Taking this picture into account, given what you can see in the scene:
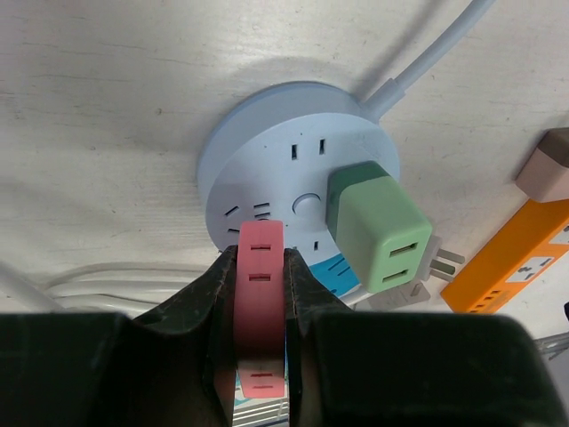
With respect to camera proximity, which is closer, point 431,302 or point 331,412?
point 331,412

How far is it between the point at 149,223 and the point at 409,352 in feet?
0.591

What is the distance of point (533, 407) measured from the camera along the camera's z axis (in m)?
0.030

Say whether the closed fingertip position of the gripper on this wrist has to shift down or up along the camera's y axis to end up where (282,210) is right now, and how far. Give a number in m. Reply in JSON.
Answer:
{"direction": "up", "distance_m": 0.020}

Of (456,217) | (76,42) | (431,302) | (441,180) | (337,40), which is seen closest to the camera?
(76,42)

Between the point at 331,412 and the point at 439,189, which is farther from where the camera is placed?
the point at 439,189

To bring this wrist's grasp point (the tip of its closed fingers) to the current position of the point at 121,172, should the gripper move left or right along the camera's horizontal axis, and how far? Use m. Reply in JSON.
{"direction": "left", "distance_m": 0.069}

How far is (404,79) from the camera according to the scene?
0.158 metres

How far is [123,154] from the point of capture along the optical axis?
0.160 meters

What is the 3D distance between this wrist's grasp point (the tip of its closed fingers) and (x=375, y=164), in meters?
0.067

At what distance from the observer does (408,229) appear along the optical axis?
5.32 inches

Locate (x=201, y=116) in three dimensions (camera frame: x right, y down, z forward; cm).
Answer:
(-3.5, -4.5, 15.8)

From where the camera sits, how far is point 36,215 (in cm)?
16.9

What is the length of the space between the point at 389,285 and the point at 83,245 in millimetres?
161

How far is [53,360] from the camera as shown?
31 mm

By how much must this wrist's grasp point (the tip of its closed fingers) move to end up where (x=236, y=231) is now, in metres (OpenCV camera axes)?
(-0.015, -0.009, 0.023)

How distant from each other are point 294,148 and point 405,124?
0.082 m

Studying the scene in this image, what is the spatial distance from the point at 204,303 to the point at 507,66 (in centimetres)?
20.0

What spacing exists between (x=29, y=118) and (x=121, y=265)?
0.098 metres

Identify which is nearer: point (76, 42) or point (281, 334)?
point (281, 334)

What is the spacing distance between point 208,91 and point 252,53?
25mm

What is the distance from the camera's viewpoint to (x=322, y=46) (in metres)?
0.151

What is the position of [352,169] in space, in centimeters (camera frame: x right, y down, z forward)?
(3.4, -2.2, 16.1)

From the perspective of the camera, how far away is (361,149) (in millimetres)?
158

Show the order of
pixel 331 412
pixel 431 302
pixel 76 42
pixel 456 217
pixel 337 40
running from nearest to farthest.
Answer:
pixel 331 412
pixel 76 42
pixel 337 40
pixel 456 217
pixel 431 302

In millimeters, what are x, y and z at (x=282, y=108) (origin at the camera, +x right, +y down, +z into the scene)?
(2, -45, 145)

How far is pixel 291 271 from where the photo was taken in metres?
0.113
